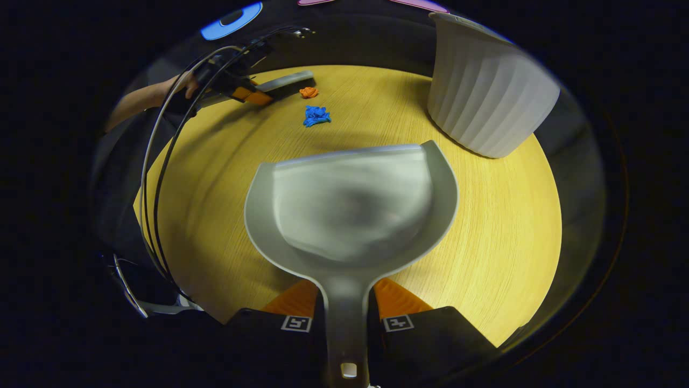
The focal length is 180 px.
the spot at (351,189) depth (from camera):
17 cm.
the broom at (282,83) camera range:
27 cm.
depth reading for the blue ball at (316,116):
24 cm.
measured depth of the dustpan at (350,207):
17 cm.
the spot at (440,174) to the broom at (282,83) straight line:
36 cm.
camera range to the spot at (447,163):
14 cm.
direct distance the dustpan at (350,207)–the spot at (318,213):
3 cm.
